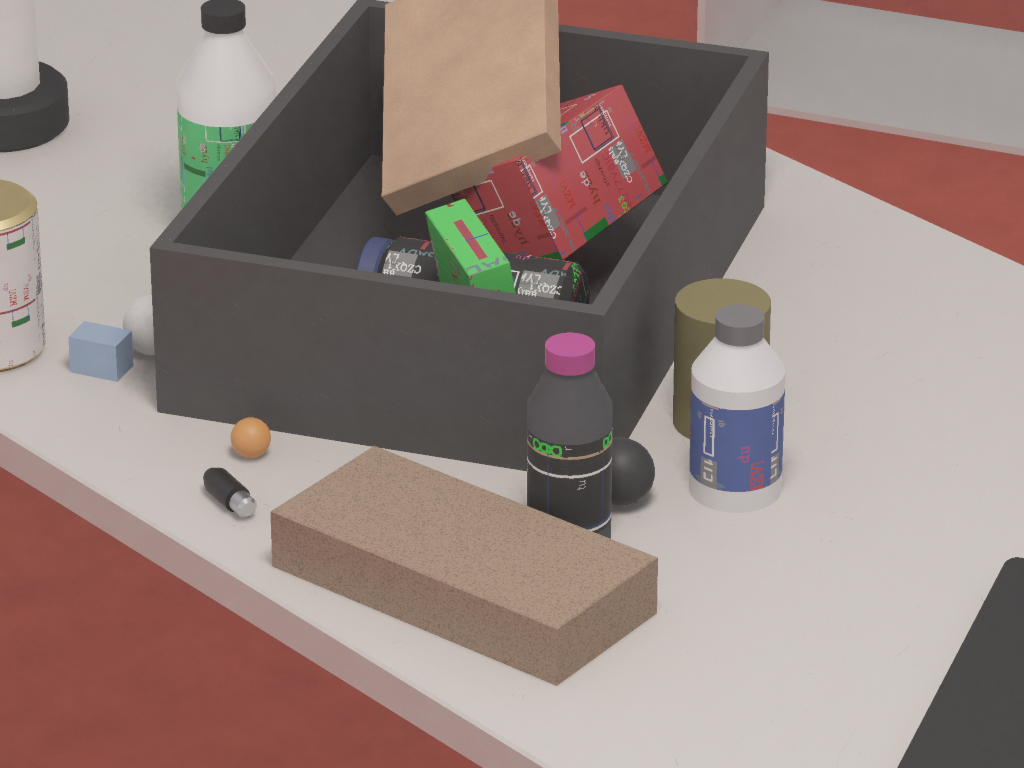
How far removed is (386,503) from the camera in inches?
104.60

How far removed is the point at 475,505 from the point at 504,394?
0.379 feet

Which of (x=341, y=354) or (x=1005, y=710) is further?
(x=341, y=354)

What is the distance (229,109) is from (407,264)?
0.174 m

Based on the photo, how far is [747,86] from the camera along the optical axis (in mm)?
2982

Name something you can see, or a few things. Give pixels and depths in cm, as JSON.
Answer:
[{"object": "box", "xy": [465, 93], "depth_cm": 292.5}]

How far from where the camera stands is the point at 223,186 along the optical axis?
2860 millimetres

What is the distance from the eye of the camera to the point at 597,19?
190.99 inches

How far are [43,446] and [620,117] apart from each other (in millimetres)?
457

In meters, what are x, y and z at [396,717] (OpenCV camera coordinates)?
(-0.096, 0.277, 3.645)

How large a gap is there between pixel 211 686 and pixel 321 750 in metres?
0.135

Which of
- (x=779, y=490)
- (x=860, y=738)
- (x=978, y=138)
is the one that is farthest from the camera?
(x=978, y=138)

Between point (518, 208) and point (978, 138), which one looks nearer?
point (518, 208)

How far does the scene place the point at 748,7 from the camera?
187.47 inches

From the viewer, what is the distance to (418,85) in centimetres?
295.5

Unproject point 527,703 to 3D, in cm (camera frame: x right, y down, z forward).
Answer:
(0.9, 18.5, 253.9)

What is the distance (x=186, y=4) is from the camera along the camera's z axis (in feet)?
11.117

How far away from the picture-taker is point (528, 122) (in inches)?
113.15
